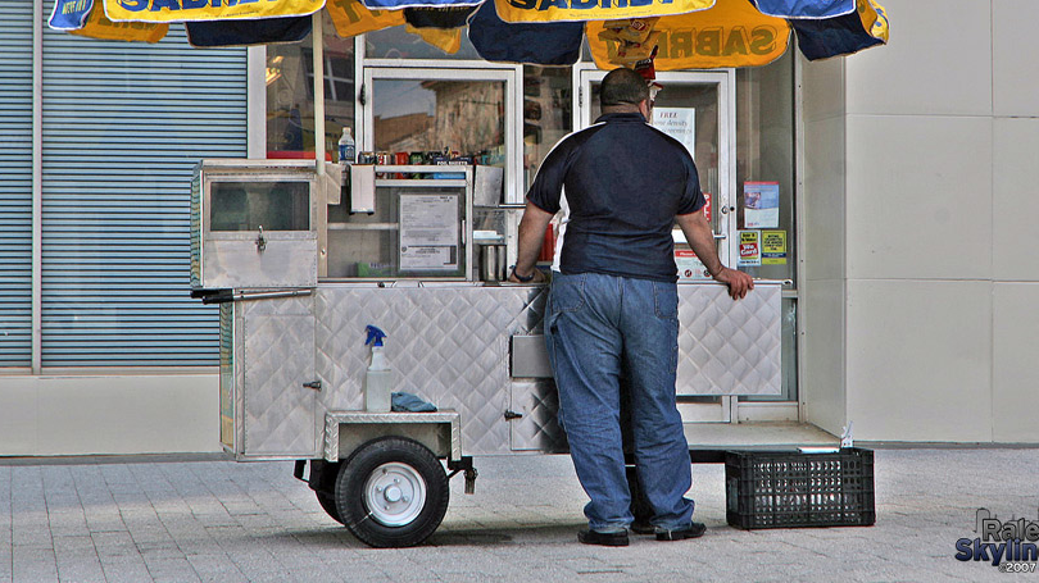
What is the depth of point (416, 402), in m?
11.898
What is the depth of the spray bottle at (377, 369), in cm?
1180.5
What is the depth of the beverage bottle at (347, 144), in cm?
1442.6
